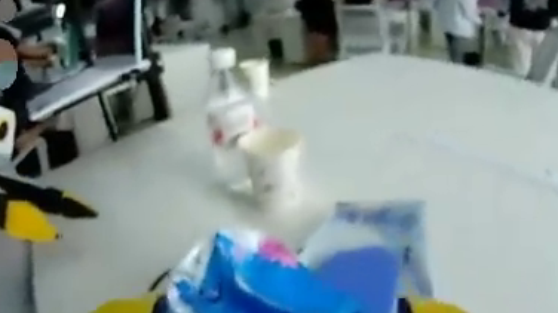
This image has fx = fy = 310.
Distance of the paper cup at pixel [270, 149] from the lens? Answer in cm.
34.8
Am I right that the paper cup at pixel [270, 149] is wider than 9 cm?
No.
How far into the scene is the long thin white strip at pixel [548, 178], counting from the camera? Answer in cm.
32.8
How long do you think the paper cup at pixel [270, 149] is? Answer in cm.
9.8
